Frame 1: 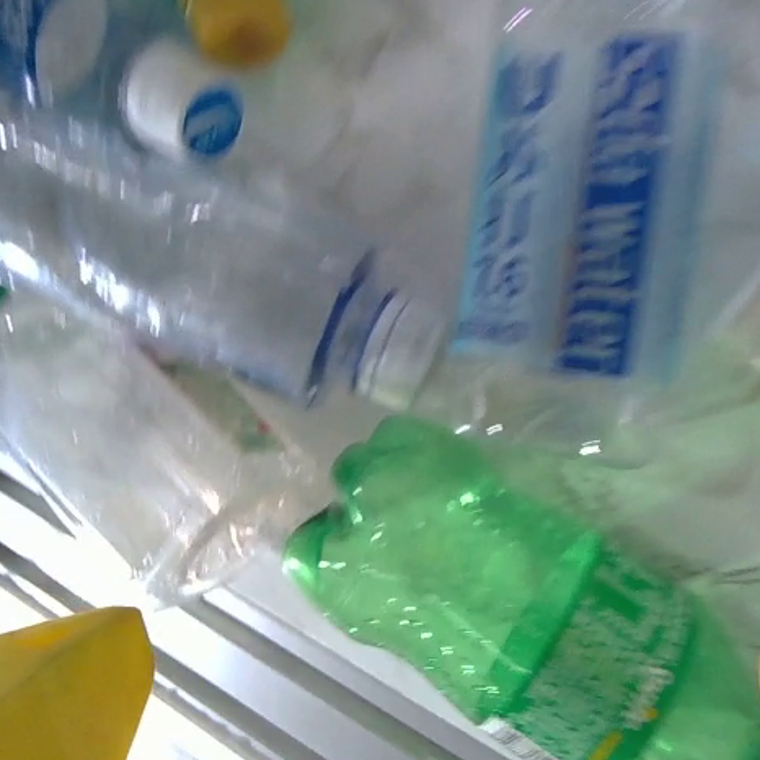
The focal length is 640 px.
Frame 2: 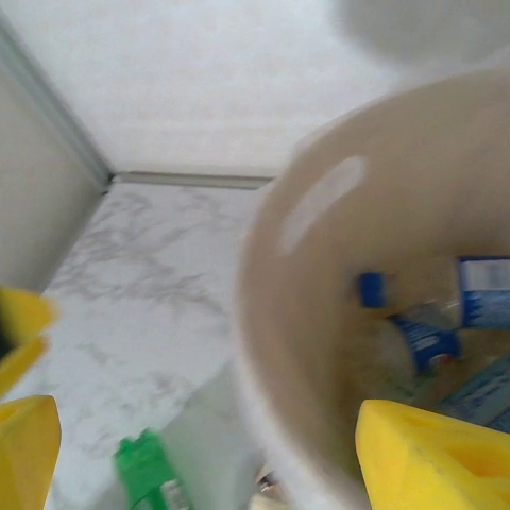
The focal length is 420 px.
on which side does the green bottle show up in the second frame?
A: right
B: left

B

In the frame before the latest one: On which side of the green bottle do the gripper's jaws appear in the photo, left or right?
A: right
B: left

B

